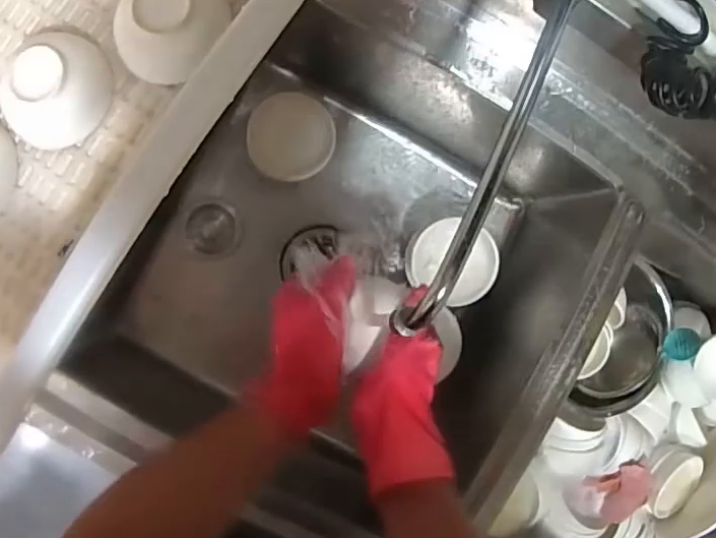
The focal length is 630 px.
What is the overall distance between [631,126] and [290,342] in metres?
0.429

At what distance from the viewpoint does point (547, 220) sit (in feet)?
2.783

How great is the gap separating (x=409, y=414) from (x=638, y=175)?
387 millimetres

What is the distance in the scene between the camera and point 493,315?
2.607 feet

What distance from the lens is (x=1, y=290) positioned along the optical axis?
0.529 meters

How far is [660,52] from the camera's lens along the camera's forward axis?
0.457 meters

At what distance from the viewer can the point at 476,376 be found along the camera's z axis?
742mm

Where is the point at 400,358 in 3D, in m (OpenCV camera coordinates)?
(0.035, 0.074, 0.516)

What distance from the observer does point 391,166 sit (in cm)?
85.8

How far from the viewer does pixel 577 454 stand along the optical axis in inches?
32.64

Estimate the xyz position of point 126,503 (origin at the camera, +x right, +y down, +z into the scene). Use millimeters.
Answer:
(-146, 151, 359)

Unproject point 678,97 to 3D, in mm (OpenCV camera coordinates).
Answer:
(252, -132, 428)

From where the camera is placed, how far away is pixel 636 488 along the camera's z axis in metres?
0.823

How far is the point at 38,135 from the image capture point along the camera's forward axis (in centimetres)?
50.3

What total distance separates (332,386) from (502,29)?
39.7 centimetres
